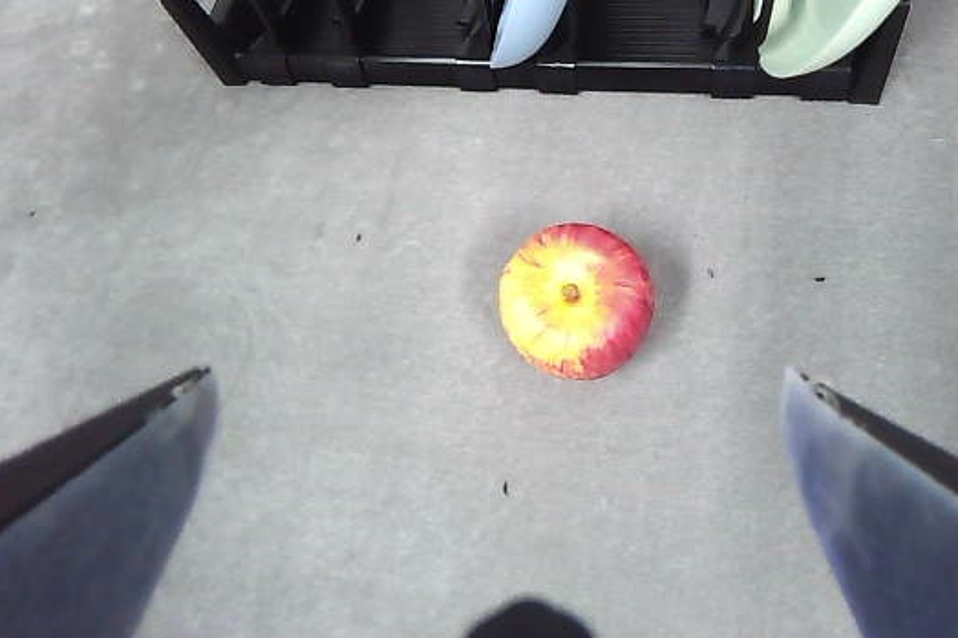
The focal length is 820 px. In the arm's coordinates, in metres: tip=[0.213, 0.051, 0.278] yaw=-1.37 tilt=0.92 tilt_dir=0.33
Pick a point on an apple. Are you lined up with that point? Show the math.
Apple: pixel (574, 297)
Going straight down, the gripper lands at: (608, 602)
Error right in the picture ~ -0.006 m
Error up in the picture ~ 0.117 m
Picture right, in the arm's axes = (cos(yaw), sin(yaw)) = (cos(-1.37), sin(-1.37)) = (0.199, -0.980)
Picture up, in the arm's axes = (-sin(yaw), cos(yaw)) = (0.980, 0.199)
Move = error right * picture right + error up * picture up = -0.006 * (0.199, -0.980) + 0.117 * (0.980, 0.199) = (0.113, 0.029) m
Goal = tip + move = (0.213, 0.051) + (0.113, 0.029) = (0.326, 0.080) m
Length of the move = sqrt(0.113**2 + 0.029**2) = 0.117 m
Lined up (within 0.02 m)? 0.117 >= 0.02, so no
